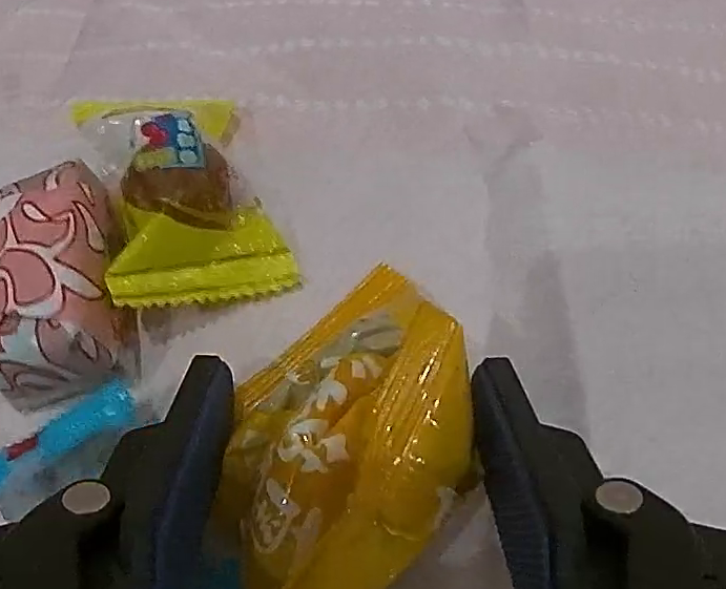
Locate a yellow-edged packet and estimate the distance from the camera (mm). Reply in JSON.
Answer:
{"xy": [187, 210], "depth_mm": 123}

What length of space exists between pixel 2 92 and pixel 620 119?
0.18 meters

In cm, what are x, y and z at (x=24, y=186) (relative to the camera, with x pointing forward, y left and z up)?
(12.6, 7.4, 2.2)

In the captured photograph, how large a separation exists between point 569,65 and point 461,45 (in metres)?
0.03

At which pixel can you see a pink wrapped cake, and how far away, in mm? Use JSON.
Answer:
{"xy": [45, 278], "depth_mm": 115}

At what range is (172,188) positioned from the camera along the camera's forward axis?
0.402 feet

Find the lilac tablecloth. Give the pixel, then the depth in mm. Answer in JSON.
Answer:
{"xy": [670, 179], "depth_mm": 138}

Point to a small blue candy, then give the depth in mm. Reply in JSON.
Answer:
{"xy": [61, 446], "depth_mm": 109}

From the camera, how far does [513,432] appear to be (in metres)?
0.10

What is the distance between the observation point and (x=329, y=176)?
0.15 metres

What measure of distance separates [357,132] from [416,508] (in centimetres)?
9.3

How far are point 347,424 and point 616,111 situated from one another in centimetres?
10.3

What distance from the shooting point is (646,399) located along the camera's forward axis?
0.396ft

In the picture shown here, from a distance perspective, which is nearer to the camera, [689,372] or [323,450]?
[323,450]

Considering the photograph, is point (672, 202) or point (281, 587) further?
point (672, 202)

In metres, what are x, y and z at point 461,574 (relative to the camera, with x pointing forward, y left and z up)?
(0.108, -0.018, -0.051)

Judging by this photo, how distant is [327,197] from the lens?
5.71 inches

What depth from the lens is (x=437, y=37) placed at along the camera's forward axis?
0.16 meters

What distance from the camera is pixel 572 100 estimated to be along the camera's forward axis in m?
0.15

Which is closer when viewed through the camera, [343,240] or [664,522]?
[664,522]

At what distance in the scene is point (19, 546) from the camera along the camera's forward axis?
68 mm

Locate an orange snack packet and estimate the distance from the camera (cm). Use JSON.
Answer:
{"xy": [345, 462], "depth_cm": 9.7}
